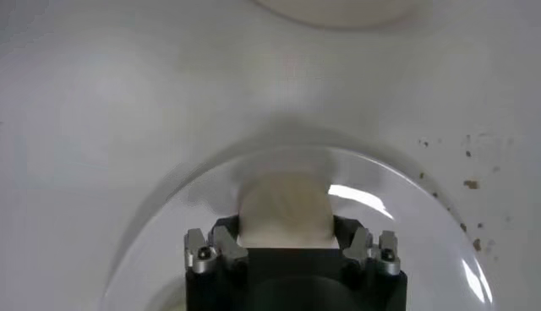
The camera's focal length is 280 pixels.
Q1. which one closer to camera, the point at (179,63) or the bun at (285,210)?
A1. The bun at (285,210).

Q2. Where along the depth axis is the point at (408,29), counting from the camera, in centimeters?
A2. 27.7 centimeters.

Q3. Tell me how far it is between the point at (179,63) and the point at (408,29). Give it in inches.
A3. 9.0 inches.

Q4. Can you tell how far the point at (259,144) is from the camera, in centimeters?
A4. 25.1 centimeters.

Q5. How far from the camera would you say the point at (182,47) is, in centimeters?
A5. 25.7 centimeters.

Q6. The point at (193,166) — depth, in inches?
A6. 9.6 inches.

